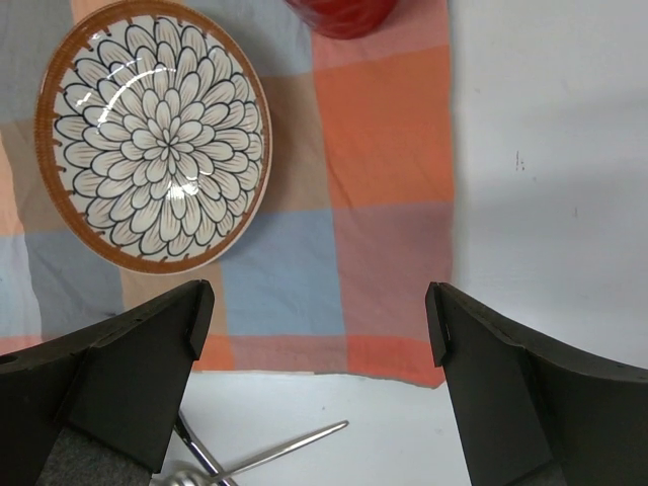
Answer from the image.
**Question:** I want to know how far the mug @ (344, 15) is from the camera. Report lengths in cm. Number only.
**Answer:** 24.7

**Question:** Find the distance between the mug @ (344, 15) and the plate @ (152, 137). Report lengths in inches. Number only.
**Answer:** 7.4

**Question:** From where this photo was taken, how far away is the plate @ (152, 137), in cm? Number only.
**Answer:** 33.0

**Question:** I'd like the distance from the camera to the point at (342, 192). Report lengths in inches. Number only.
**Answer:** 12.1

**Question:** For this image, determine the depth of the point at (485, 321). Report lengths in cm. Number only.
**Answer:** 10.4

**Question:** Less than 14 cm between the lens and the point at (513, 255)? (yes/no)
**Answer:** No.

